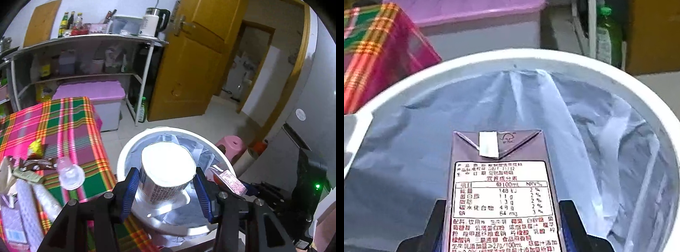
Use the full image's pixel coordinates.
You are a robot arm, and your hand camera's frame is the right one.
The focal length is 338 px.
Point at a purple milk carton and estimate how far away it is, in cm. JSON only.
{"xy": [504, 219], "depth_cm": 10.0}
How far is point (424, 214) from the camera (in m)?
0.285
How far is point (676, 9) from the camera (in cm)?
91.2
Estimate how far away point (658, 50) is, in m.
1.008
